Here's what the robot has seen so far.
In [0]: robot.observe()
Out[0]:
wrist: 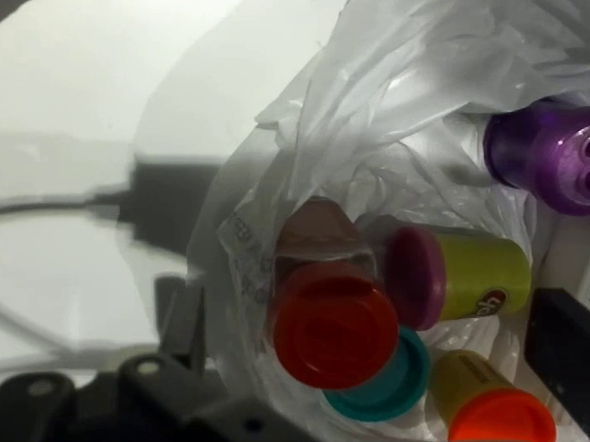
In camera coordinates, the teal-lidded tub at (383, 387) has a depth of 28.2 centimeters.
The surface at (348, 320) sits 20.6 centimeters from the camera.
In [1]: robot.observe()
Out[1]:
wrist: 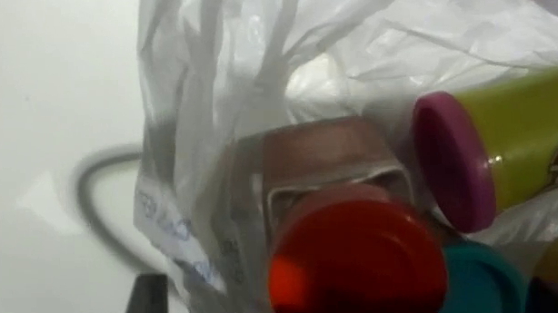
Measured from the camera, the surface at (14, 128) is 26.2 centimeters away.
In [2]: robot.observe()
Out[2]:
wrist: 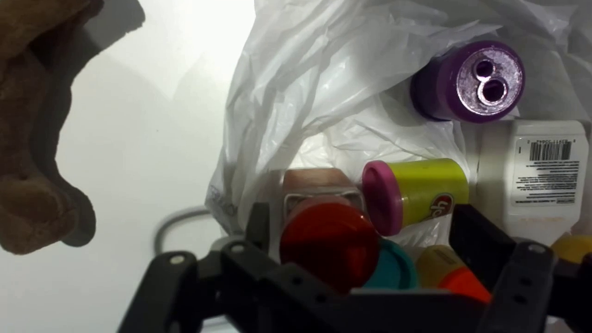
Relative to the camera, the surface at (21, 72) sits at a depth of 19.4 centimeters.
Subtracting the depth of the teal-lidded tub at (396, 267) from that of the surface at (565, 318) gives -9.1 centimeters.
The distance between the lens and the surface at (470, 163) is 24.4 centimeters.
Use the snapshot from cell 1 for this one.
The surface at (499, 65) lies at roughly 24.9 centimeters from the camera.
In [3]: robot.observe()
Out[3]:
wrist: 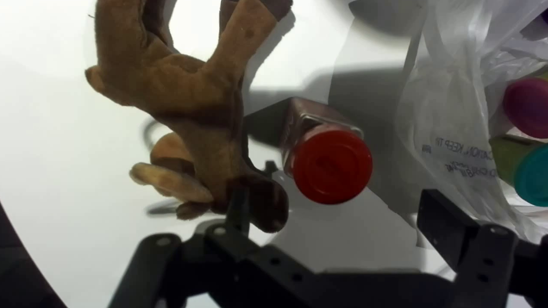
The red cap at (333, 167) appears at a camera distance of 16.8 centimeters.
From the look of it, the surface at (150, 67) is 20.3 centimeters from the camera.
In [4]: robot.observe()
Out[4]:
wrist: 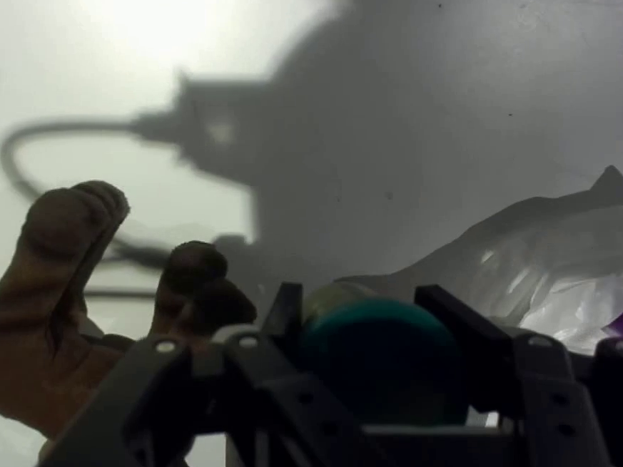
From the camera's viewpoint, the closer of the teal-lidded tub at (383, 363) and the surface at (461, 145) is the teal-lidded tub at (383, 363).
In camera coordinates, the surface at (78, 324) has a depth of 26.4 centimeters.
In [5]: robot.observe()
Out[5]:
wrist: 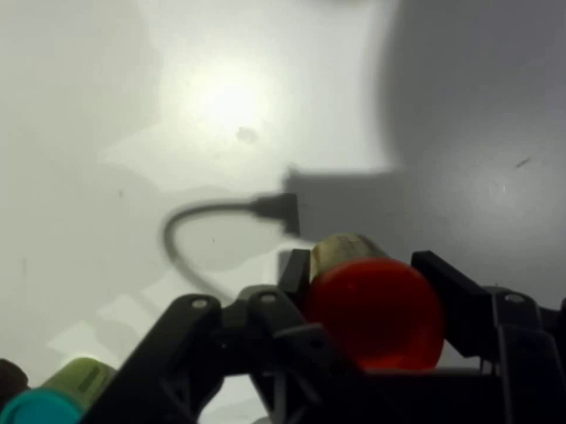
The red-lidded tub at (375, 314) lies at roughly 13.6 centimeters from the camera.
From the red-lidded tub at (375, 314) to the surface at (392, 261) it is 1.8 centimeters.
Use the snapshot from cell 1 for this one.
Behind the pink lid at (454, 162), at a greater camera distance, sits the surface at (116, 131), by 3.7 centimeters.
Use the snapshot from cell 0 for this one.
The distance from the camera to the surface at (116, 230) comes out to 29.6 centimeters.
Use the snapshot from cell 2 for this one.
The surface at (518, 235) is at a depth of 22.3 centimeters.
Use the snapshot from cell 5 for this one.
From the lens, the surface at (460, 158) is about 27.2 centimeters away.
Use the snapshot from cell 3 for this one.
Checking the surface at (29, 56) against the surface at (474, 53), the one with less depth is the surface at (474, 53).
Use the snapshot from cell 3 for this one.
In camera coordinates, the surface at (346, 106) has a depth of 26.7 centimeters.
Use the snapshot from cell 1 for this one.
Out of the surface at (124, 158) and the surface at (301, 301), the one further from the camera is the surface at (124, 158).
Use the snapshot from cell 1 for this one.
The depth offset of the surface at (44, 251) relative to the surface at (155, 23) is 10.7 centimeters.
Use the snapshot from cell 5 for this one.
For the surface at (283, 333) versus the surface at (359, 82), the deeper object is the surface at (359, 82).
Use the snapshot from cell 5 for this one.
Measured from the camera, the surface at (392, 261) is 14.1 centimeters away.
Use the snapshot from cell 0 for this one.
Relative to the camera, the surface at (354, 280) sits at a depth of 20.5 centimeters.
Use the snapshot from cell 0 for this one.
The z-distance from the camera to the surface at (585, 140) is 25.2 centimeters.
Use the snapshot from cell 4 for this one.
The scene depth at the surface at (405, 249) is 29.6 centimeters.
